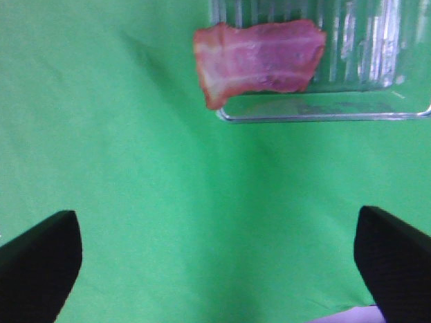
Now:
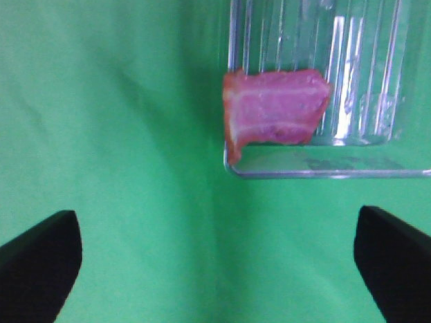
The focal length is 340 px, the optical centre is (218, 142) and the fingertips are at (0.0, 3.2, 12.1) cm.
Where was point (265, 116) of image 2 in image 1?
[260, 66]
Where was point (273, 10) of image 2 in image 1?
out of view
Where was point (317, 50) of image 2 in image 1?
[308, 0]
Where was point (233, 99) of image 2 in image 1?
[207, 52]
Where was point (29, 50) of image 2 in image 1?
[44, 16]
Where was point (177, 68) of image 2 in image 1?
[175, 26]
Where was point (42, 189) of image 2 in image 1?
[69, 135]
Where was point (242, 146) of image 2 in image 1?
[234, 95]
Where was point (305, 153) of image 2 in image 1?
[302, 100]
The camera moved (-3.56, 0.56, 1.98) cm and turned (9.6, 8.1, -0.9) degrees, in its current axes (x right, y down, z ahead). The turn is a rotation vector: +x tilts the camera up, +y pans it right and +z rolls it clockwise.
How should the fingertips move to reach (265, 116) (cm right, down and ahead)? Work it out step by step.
Same point in image 1: (260, 66)
Lens distortion: small
Corrected for the turn = (260, 66) rotated by (-9.6, -8.1, 0.9) degrees = (212, 125)
Parallax in x = 212 − 265 = -53 px
Pixels from centre = 212 − 218 = -6 px
Depth = (focal length × move right − pixels from centre × move ahead) ÷ parallax = (340 × (-3.56) − (-6) × 1.98) ÷ (-53) = (-1210.4 − (-11.88)) ÷ (-53) = -1198.52 ÷ (-53) = 22.6 cm
Right of the camera = (x − centre x) × depth ÷ focal length = (265 − 218) × 22.6 ÷ 340 = 3.1 cm
Down from the camera = (y − centre y) × depth ÷ focal length = (116 − 142) × 22.6 ÷ 340 = -1.7 cm
From the fingertips = (right, down, depth) − fingertips = (3.1, -1.7, 22.6) − (0.0, 3.2, 12.1) = (3.1, -4.9, 10.5) cm
Between the fingers? no
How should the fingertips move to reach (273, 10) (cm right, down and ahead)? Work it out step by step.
Same point in image 1: out of view, so can't triangulate
Depth by eye ≈ 21.7 cm
Right of the camera = (x − centre x) × depth ÷ focal length = (273 − 218) × 21.7 ÷ 340 = 3.5 cm
Down from the camera = (y − centre y) × depth ÷ focal length = (10 − 142) × 21.7 ÷ 340 = -8.4 cm
From the fingertips = (right, down, depth) − fingertips = (3.5, -8.4, 21.7) − (0.0, 3.2, 12.1) = (3.5, -11.6, 9.6) cm
Between the fingers? no
